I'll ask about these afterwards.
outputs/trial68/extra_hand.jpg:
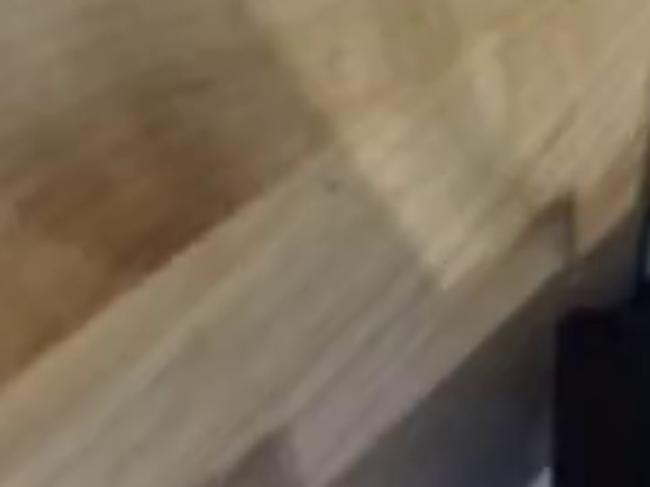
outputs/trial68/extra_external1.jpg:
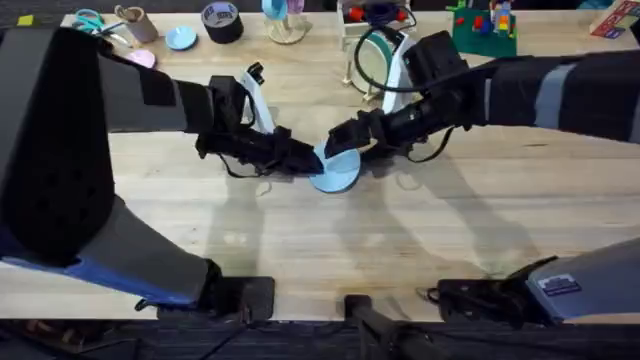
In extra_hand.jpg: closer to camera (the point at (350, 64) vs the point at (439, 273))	point at (350, 64)
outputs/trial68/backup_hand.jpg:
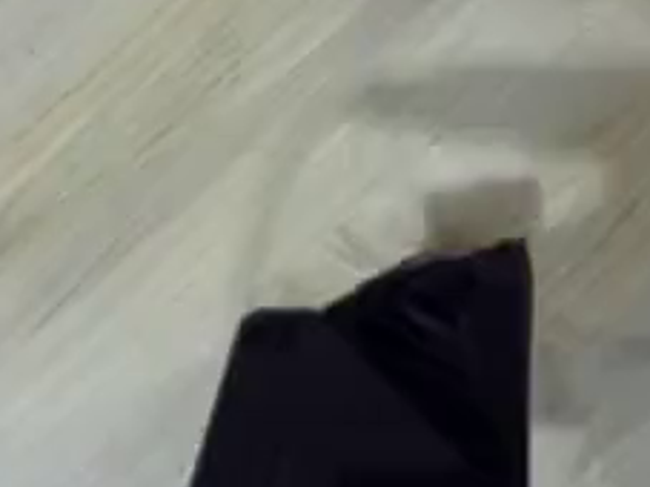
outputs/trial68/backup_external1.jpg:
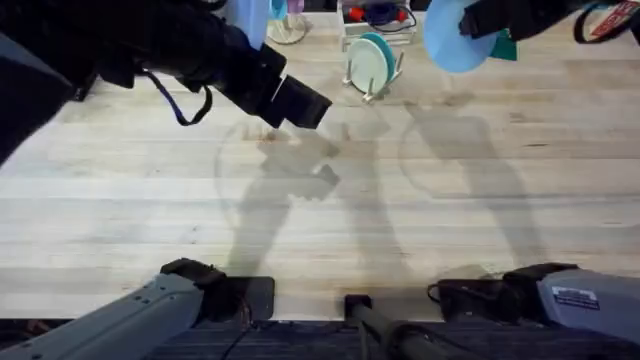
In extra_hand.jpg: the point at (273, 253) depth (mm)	108
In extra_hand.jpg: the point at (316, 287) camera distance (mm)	115
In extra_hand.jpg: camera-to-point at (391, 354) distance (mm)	130
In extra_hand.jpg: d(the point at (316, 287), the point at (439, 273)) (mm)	23
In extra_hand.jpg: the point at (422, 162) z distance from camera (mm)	122
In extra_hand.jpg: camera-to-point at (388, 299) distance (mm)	125
